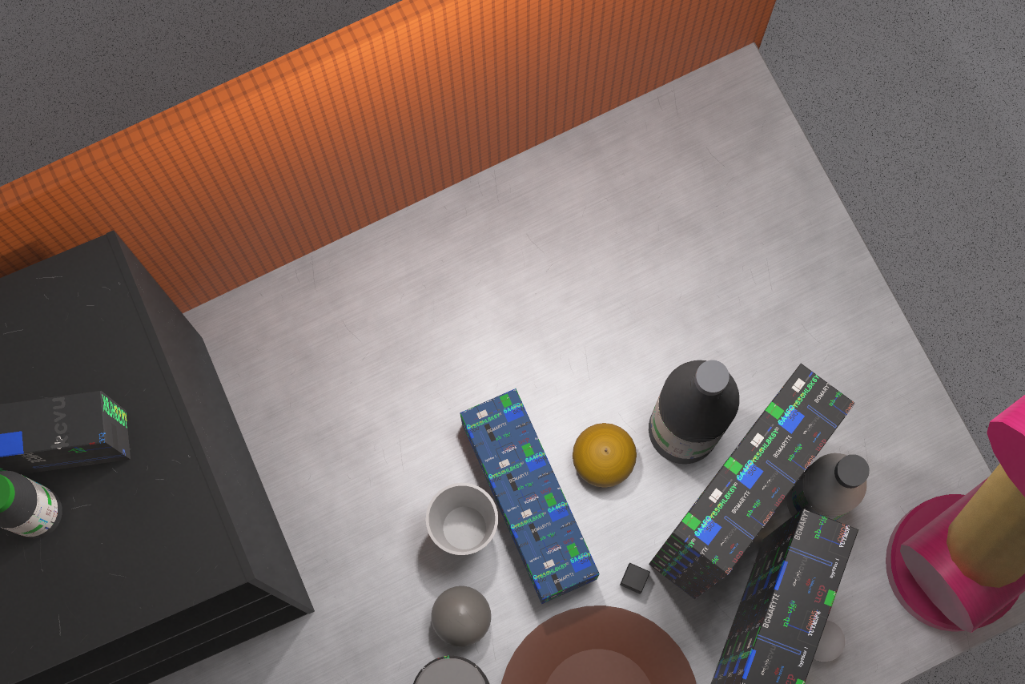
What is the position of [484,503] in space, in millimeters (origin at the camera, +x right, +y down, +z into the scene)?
(-28, 166, 1880)

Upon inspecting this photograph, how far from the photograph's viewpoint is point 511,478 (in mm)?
1870

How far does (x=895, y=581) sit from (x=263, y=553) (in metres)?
0.670

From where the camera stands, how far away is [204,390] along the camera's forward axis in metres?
1.745

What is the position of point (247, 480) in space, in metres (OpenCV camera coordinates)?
(-0.260, 0.136, 1.791)

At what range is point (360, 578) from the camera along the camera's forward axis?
1.924 meters

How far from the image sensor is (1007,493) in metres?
1.474

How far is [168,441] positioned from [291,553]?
445 mm

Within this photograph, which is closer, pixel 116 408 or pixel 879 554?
pixel 116 408

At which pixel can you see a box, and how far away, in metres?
[528, 496], 1.866 metres

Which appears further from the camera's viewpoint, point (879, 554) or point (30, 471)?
point (879, 554)

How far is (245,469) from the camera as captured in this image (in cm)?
181.7

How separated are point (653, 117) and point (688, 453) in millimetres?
396

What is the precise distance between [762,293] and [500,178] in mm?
314

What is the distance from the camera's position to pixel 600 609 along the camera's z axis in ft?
6.239

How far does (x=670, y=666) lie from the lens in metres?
1.892

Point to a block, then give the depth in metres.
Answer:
(635, 578), 1.899 metres

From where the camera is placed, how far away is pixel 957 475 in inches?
76.52

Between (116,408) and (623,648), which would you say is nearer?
(116,408)
